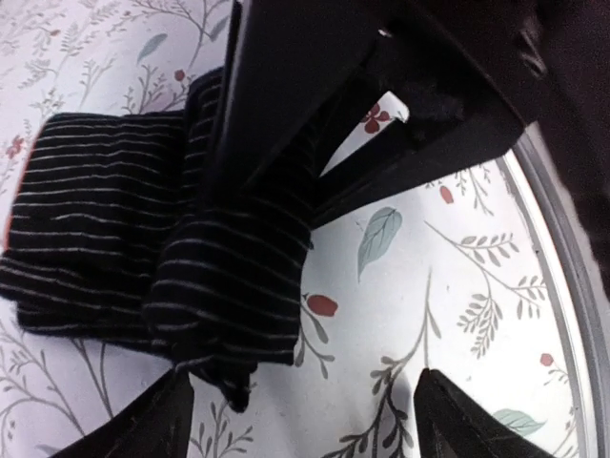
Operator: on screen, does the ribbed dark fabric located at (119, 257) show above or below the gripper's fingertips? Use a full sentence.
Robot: In the photo, the ribbed dark fabric located at (119, 257) is above the gripper's fingertips.
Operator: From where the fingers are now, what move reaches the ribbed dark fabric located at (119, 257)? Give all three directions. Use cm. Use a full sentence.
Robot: Reaching the ribbed dark fabric located at (119, 257) means the fingers travel 5.6 cm to the left, 4.0 cm up and 1.3 cm forward.
